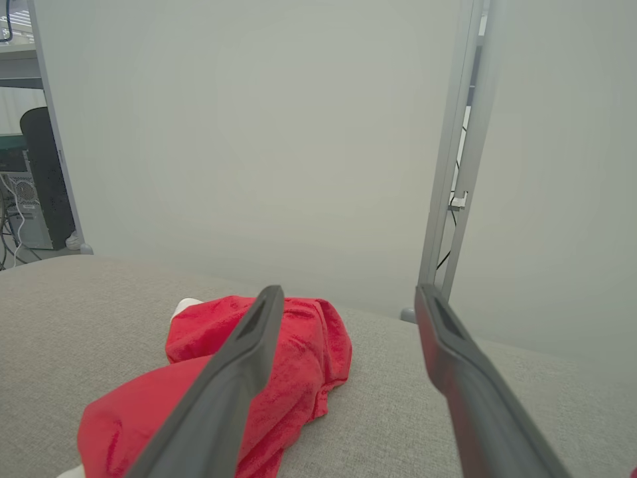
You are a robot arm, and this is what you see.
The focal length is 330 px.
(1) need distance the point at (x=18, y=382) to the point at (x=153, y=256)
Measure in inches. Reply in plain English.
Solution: Roughly 26.1 inches.
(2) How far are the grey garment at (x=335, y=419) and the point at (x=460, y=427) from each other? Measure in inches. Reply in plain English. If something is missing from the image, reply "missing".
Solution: missing
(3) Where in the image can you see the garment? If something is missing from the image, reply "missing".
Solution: (x=291, y=371)
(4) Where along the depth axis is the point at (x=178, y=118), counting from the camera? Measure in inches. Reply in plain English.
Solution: It's about 30.1 inches away.
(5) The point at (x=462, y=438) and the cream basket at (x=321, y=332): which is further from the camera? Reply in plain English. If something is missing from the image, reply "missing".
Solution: missing
